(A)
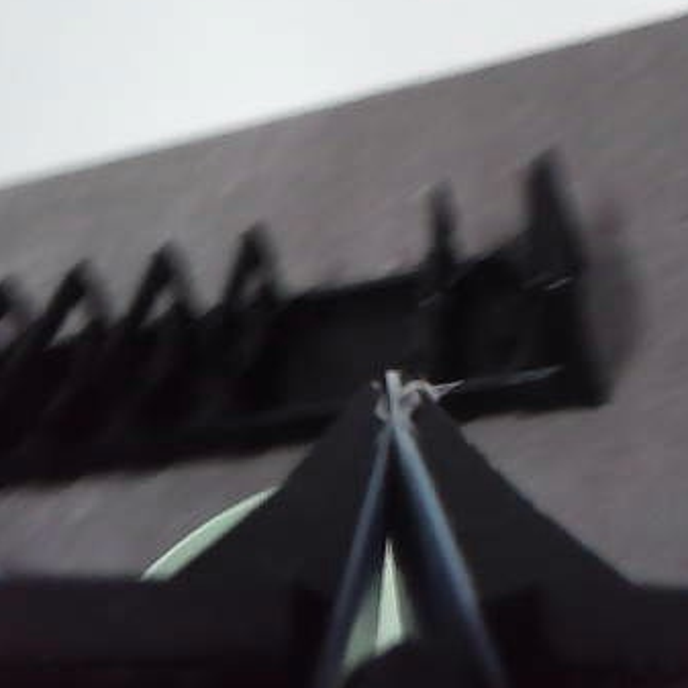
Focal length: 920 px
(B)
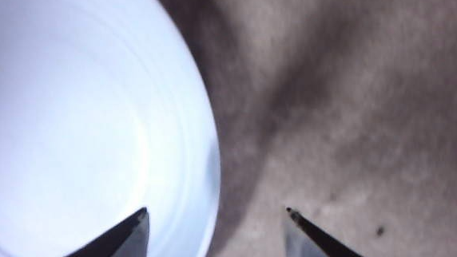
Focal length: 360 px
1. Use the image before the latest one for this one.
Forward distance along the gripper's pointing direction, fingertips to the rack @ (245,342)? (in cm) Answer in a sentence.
Moving straight along its axis, the tool tip reaches the level of the rack @ (245,342) after 34.0 cm.
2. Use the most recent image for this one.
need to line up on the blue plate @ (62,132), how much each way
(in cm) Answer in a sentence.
Centering the claw on the blue plate @ (62,132) means moving it 8.0 cm to the left and 1.3 cm up.
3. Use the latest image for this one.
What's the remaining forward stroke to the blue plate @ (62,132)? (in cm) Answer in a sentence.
Along where the gripper points, the separation between its tips and the blue plate @ (62,132) is 5.9 cm.
